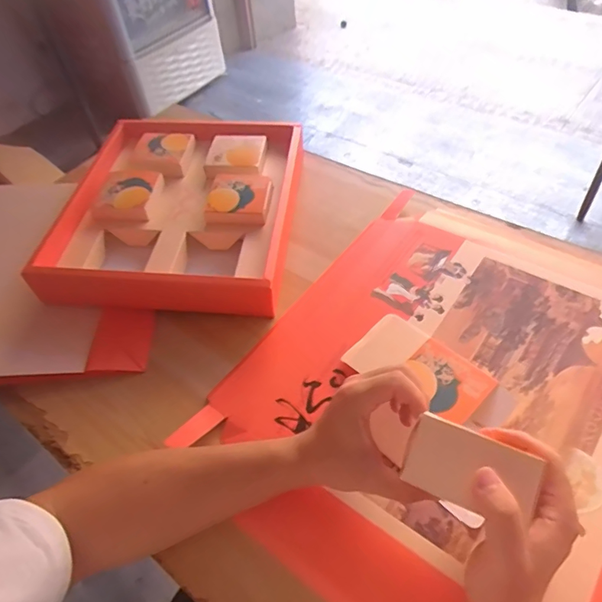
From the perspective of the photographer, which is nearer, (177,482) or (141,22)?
(177,482)

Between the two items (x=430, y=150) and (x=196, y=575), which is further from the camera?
(x=430, y=150)

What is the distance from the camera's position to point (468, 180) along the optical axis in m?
1.975

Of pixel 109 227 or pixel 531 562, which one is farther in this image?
pixel 109 227

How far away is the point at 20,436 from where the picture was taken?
143.2 cm

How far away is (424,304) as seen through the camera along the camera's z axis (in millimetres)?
580

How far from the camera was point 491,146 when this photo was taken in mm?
2100

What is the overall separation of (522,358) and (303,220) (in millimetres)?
373

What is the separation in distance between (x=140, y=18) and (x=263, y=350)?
2.044m

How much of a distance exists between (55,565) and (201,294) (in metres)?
0.319

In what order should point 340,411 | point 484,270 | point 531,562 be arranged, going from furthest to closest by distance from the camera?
point 484,270
point 340,411
point 531,562

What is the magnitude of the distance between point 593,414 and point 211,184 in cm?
56.5

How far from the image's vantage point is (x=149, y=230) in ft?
2.229

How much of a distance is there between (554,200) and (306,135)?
107.7 centimetres

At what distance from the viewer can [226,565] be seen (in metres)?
0.430

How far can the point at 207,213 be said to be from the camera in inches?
26.23

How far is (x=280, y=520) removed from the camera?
45.5cm

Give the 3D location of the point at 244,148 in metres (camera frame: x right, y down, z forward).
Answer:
(-0.091, -0.246, 0.763)

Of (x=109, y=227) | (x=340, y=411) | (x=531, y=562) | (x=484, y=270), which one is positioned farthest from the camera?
(x=109, y=227)

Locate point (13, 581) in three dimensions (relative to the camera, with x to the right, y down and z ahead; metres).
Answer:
(-0.200, 0.195, 0.329)

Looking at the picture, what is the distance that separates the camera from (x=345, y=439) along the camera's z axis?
394mm

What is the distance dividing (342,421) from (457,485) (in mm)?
104

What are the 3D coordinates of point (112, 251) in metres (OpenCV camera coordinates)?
(-0.268, -0.070, 0.672)
